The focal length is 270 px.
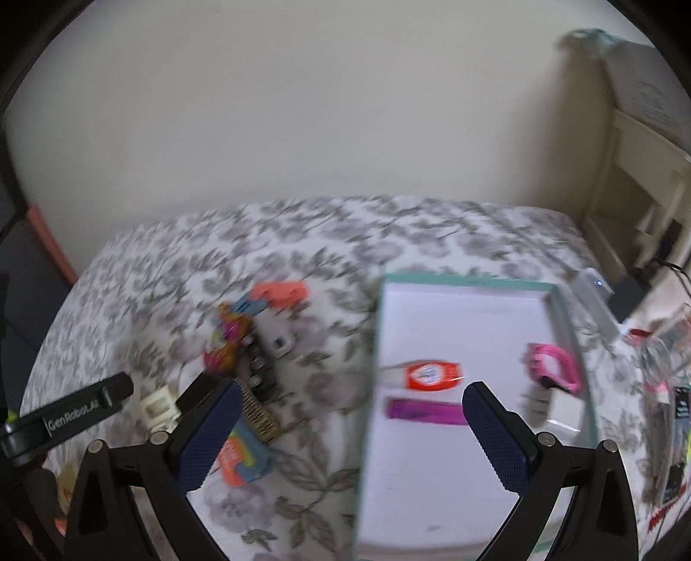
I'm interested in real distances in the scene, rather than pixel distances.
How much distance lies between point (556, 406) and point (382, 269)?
0.262 metres

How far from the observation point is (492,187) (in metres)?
0.418

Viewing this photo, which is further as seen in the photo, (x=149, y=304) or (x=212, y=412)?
(x=149, y=304)

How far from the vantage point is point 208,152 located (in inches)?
17.25

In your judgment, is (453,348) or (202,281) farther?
(202,281)

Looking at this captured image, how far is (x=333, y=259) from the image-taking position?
36.4 cm

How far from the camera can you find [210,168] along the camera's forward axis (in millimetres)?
465

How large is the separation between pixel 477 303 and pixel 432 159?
0.279m

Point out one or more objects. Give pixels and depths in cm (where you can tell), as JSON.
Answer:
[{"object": "white power strip", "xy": [594, 298]}, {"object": "white charger", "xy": [557, 410], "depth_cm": 17.3}, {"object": "teal-rimmed white tray", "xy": [469, 283], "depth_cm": 28.7}, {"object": "purple stick", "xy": [426, 410], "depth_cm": 21.5}, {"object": "black adapter", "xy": [633, 289]}, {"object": "orange tube", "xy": [426, 374], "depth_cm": 22.6}]

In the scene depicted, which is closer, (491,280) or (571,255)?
(491,280)

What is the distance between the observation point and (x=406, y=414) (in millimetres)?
215

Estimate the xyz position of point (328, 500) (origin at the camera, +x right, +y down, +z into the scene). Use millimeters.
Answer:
(-19, 170, 184)

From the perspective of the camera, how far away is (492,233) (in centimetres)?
37.0

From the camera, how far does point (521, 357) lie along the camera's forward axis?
0.788ft

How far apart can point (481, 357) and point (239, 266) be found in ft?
1.159

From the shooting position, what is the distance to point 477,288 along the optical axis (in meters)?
0.290

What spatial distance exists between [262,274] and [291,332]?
116mm

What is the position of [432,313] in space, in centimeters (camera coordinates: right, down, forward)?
(9.2, 1.0, 28.9)
